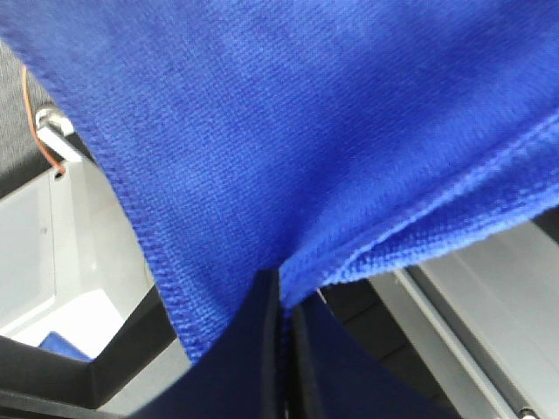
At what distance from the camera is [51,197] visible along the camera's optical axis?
882 mm

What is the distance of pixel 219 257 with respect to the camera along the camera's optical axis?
12.9 cm

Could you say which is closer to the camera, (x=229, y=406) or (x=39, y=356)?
(x=229, y=406)

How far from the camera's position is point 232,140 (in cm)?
13.9

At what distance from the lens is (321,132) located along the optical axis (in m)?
0.139

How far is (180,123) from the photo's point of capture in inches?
5.56

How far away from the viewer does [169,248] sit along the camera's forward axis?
0.128m

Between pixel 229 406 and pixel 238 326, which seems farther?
pixel 238 326

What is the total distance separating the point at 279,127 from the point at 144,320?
159 mm

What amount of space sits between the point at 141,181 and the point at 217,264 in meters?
0.036

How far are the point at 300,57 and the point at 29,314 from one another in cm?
78.8

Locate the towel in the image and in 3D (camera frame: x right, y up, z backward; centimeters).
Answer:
(288, 131), at (0.3, 1.9, -13.9)

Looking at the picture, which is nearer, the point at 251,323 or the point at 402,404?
the point at 402,404

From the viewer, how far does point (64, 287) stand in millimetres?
753

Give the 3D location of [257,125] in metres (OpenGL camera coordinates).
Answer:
(-0.007, 0.021, -0.140)

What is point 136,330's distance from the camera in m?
0.242

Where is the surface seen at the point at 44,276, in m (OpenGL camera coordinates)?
(-0.419, -0.154, -0.780)

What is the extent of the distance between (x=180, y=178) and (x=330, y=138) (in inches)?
1.94
